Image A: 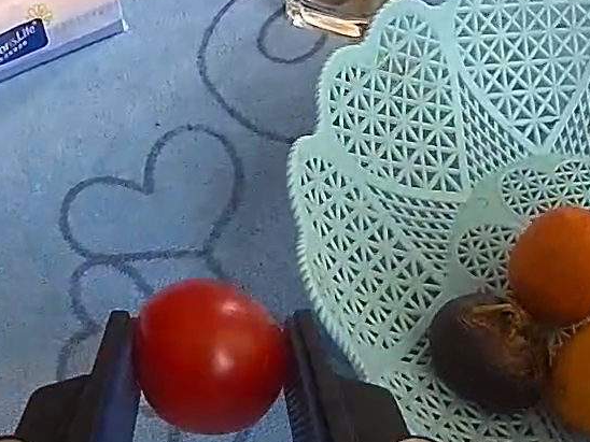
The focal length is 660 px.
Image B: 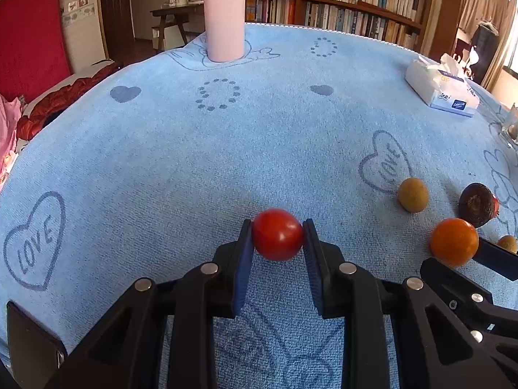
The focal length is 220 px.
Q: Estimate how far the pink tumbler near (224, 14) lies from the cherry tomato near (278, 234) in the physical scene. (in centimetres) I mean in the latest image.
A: 31.7 centimetres
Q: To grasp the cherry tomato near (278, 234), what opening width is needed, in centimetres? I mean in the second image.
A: 2.6 centimetres
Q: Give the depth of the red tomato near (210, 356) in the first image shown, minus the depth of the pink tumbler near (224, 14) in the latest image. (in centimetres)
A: -16.3 centimetres
